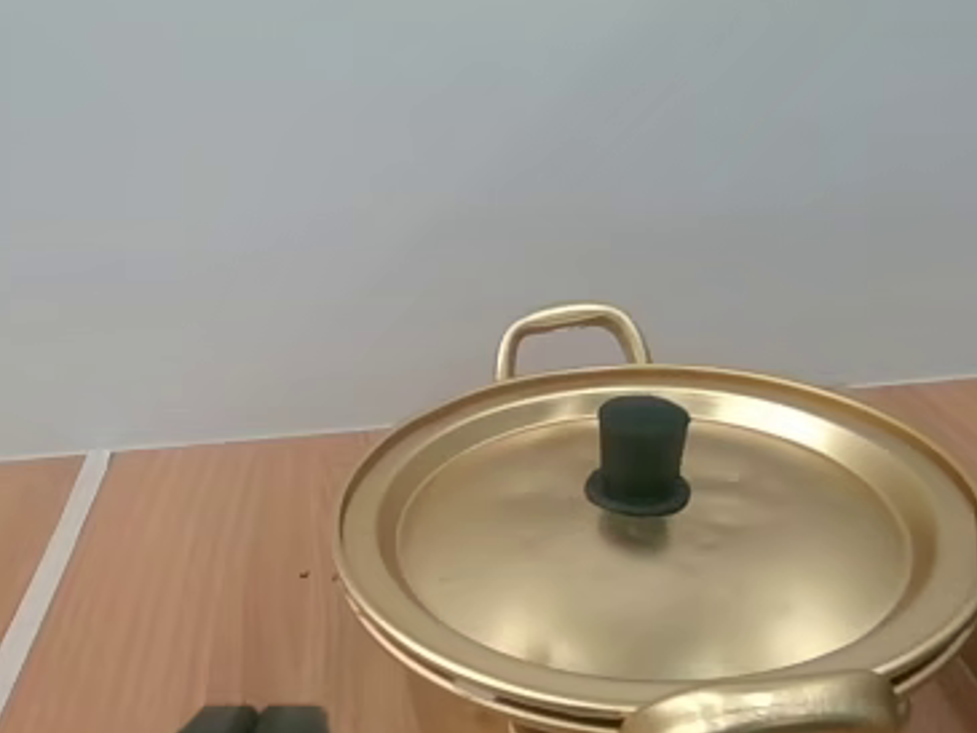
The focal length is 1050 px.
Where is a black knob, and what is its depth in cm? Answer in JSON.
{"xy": [641, 426], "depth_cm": 26.5}
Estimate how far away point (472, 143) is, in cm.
43.1
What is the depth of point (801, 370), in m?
0.482
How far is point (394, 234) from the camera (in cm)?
45.0
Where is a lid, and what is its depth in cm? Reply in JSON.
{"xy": [600, 539], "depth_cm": 26.2}
